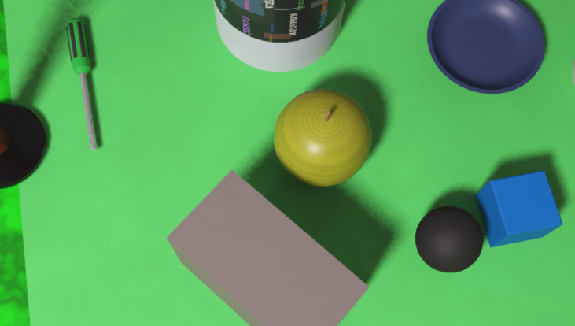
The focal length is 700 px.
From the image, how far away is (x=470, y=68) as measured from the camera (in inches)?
18.63

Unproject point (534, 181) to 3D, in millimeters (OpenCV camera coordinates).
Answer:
(147, 11, 415)

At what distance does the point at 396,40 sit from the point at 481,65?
0.195 ft

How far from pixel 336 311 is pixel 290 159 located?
9.9cm

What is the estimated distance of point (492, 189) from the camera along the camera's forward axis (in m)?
0.415

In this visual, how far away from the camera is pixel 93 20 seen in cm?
48.3

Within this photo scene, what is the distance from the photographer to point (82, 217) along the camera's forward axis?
436 mm

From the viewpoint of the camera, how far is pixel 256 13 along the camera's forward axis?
1.339 feet

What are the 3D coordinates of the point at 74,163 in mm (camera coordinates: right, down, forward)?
(-138, 0, 448)

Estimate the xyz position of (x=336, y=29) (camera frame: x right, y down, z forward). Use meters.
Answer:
(0.032, -0.089, 0.464)

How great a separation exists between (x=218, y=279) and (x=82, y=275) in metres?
0.111

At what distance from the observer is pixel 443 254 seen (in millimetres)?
399

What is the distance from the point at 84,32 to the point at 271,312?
9.44 inches

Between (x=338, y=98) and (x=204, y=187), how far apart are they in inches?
4.11

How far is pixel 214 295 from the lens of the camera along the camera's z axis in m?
0.421

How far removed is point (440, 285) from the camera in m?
0.427

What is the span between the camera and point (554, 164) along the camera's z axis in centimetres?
45.6
